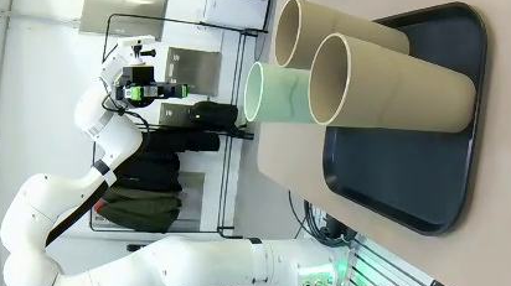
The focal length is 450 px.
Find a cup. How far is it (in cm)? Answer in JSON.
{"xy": [306, 24], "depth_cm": 47.8}
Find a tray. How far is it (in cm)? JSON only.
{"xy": [409, 176], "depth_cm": 54.3}
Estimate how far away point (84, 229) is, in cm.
392.3
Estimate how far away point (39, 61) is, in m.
3.56
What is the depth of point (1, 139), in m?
3.58
